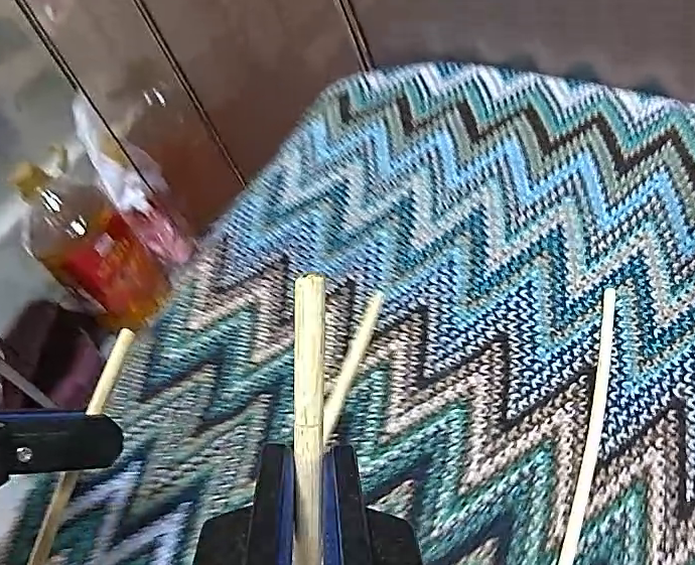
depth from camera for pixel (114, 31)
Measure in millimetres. Around 651 mm.
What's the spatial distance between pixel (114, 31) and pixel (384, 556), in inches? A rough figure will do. ~28 in
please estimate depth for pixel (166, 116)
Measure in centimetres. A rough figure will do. Roughly 75 cm from the viewpoint.
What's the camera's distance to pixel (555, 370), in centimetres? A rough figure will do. Maybe 25 cm.
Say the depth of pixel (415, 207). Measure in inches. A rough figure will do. Maybe 13 in.
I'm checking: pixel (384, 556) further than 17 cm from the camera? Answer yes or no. no
